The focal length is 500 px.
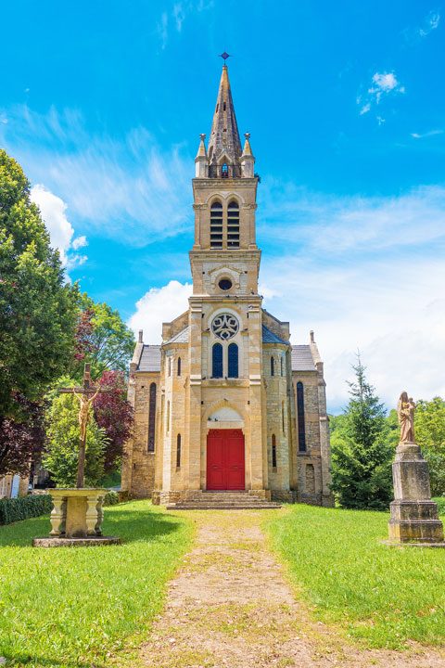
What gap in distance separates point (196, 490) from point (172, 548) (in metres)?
13.9

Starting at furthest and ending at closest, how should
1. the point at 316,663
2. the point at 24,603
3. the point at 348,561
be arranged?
the point at 348,561 > the point at 24,603 > the point at 316,663

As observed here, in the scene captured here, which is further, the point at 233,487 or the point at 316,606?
the point at 233,487

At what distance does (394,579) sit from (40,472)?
42.3 metres

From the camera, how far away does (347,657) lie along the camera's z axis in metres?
5.52

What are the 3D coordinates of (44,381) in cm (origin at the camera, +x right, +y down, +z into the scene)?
(-579, 156, 1645)

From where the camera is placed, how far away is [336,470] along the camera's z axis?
85.3ft

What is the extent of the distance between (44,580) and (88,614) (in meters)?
2.18

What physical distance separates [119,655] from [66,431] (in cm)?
2051

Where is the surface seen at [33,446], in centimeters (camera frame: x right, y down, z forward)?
(-765, 457, 2044)

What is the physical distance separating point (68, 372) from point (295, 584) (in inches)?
472

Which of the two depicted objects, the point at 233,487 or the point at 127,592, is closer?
the point at 127,592

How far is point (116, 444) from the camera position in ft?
95.5

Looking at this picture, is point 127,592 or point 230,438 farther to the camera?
point 230,438

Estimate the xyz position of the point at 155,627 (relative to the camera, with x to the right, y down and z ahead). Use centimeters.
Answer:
(-85, 369, 634)

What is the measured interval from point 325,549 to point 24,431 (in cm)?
1336

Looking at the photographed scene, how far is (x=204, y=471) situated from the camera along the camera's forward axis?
26.3 metres

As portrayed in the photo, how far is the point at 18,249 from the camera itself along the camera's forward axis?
16.1 m

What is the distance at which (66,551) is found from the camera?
36.8 ft

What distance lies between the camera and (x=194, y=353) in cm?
2789

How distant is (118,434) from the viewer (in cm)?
2914

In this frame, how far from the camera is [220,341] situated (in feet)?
93.4

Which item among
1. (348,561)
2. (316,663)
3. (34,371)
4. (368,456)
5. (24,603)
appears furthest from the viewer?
(368,456)
